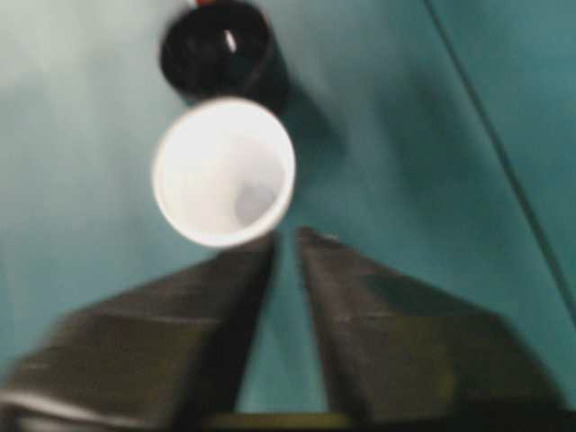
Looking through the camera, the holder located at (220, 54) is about 37.3 centimeters away.
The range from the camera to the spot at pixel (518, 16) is 37.1 centimeters.
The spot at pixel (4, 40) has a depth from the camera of 44.2 centimeters.
